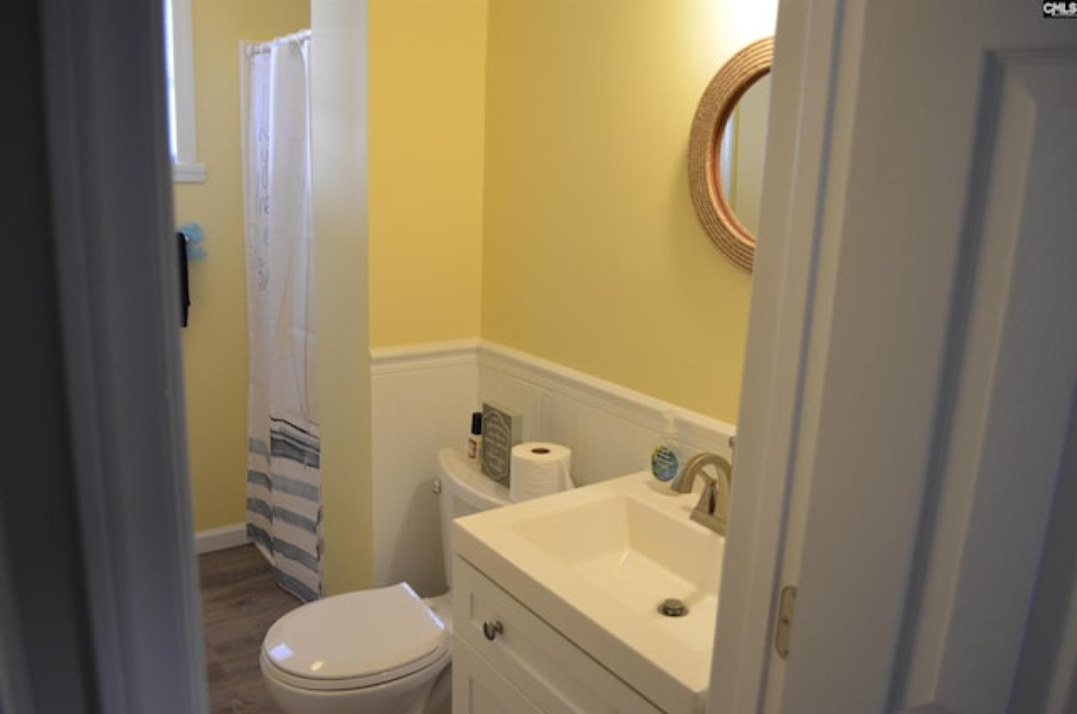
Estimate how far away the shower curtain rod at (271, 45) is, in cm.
260.1
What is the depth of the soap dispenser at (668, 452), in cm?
170.6
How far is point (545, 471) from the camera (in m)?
1.856
